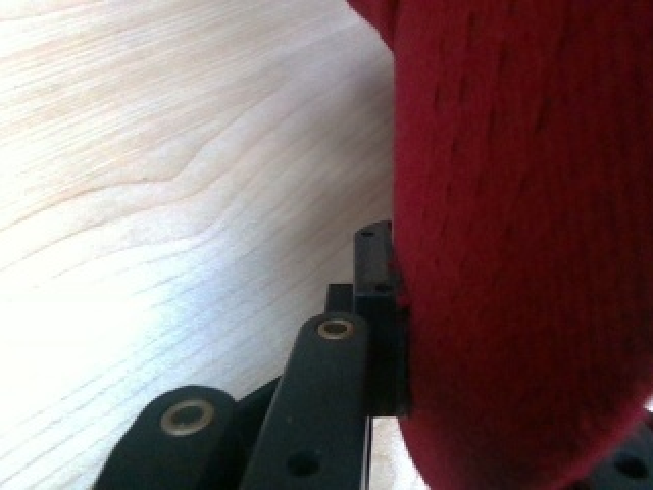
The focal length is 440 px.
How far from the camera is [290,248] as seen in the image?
151 millimetres

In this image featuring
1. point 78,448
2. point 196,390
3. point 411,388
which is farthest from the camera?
point 78,448

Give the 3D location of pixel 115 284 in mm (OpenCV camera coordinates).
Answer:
(-66, 12, 144)

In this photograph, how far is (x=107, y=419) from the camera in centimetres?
12.7

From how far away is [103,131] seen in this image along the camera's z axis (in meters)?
0.167

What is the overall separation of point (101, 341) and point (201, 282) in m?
0.033

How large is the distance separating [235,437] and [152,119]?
0.141m

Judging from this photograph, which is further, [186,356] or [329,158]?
[329,158]

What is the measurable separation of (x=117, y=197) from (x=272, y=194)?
52mm

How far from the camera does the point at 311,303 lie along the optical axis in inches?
5.67

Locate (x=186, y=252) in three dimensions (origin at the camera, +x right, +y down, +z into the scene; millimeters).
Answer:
(-45, 2, 149)

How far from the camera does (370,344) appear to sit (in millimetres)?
74

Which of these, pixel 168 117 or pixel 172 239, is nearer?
pixel 172 239

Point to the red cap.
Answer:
(586, 233)

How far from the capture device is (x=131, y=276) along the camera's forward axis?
5.71 inches

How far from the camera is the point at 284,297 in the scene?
14.4cm

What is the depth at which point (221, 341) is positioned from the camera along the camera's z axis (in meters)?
0.137

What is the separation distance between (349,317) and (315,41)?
0.153 m
